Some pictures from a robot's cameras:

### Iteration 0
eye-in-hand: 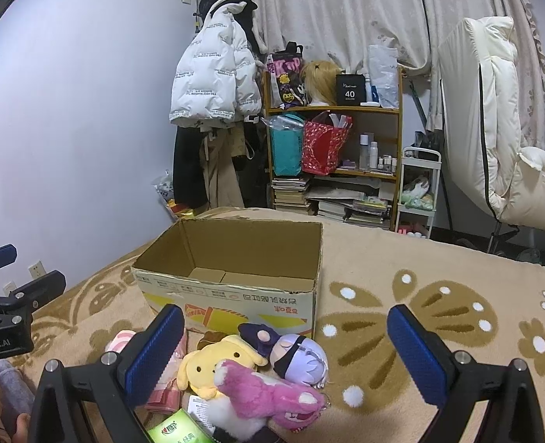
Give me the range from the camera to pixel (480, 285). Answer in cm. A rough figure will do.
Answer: About 32 centimeters
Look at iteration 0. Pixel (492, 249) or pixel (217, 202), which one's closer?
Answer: Pixel (492, 249)

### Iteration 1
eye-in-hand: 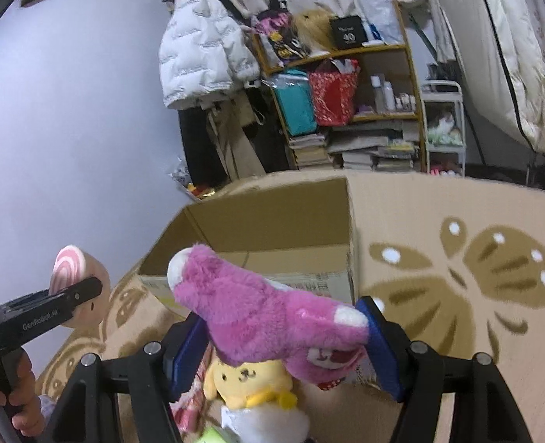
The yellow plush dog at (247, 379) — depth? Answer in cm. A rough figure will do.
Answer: About 19 centimeters
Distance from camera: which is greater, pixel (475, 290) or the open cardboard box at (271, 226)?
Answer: The open cardboard box at (271, 226)
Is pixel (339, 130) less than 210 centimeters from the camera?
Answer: Yes
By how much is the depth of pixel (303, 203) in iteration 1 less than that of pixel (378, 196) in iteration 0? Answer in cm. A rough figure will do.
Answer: 88 centimeters
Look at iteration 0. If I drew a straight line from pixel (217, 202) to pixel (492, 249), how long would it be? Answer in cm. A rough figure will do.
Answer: About 147 centimeters

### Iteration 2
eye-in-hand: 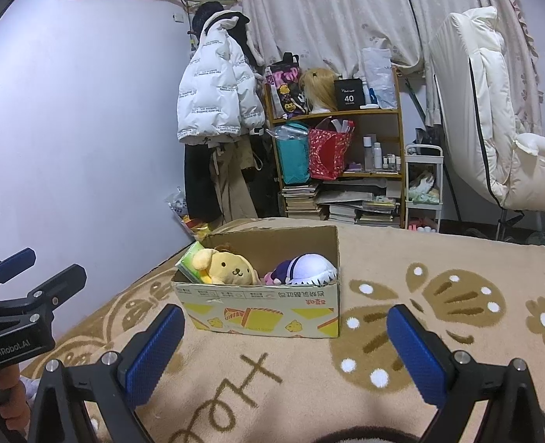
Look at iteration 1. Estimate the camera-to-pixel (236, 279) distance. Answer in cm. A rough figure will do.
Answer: About 10 centimeters
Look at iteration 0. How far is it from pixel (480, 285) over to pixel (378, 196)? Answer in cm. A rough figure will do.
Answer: About 91 centimeters
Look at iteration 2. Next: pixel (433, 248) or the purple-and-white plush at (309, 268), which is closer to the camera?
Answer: The purple-and-white plush at (309, 268)
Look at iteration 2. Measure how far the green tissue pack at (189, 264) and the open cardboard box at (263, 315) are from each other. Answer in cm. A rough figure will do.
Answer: About 13 centimeters
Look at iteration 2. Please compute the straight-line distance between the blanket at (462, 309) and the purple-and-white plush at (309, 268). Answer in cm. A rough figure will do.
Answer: About 27 centimeters
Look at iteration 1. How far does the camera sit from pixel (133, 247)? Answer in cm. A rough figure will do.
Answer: About 116 centimeters
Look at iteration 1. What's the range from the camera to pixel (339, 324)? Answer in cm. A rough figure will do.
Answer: About 9 centimeters
